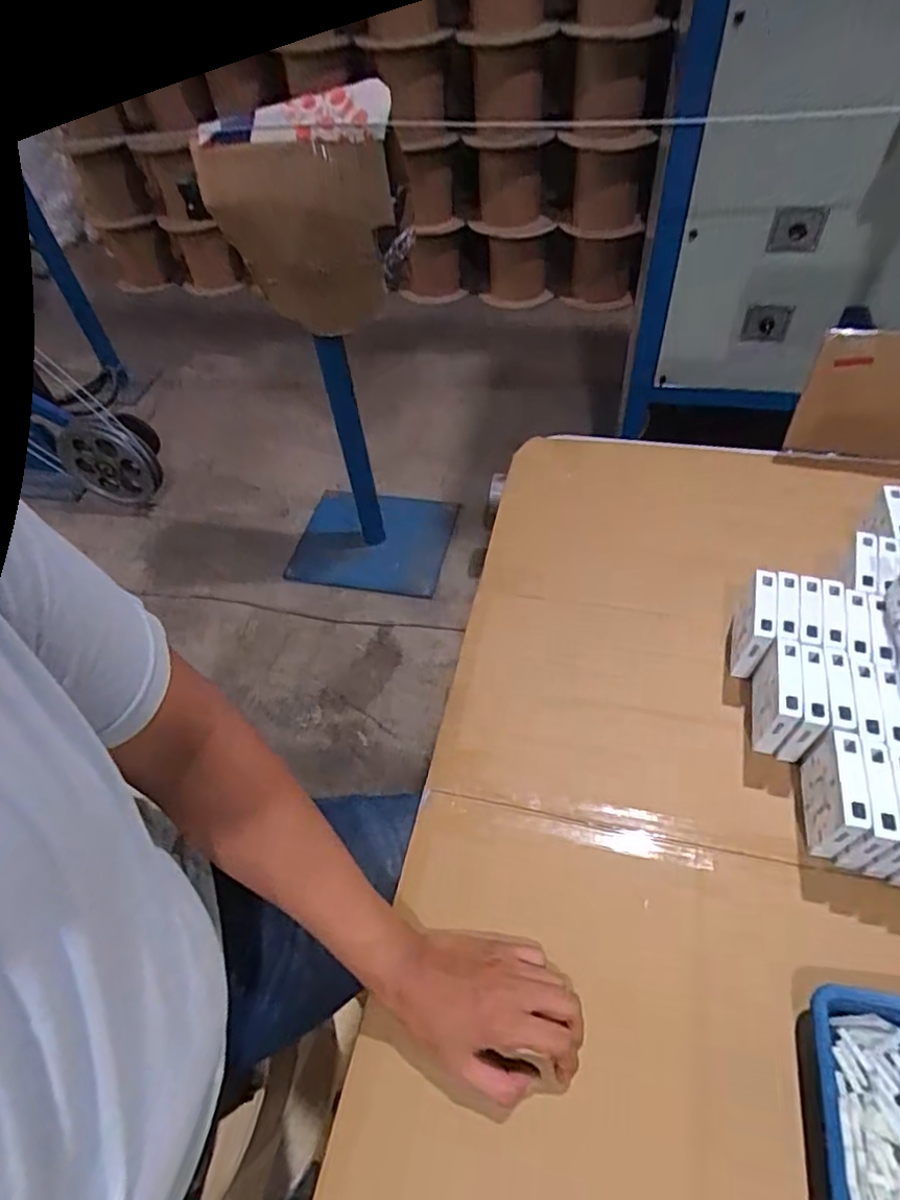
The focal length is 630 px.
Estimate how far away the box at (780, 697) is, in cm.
62.4
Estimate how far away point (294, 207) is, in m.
1.063
